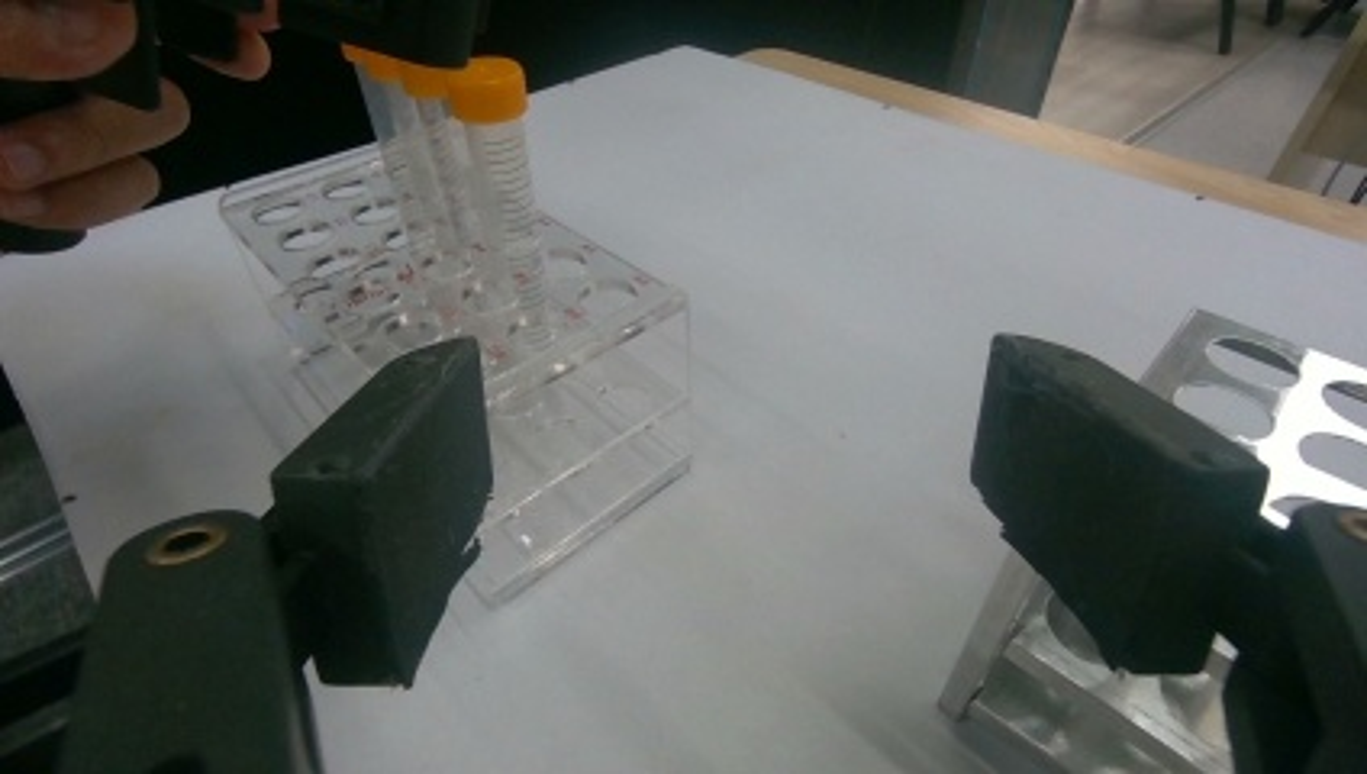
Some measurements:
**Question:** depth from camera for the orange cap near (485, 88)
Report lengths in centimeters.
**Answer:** Roughly 18.1 cm.

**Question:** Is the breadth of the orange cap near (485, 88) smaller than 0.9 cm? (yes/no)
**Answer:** No.

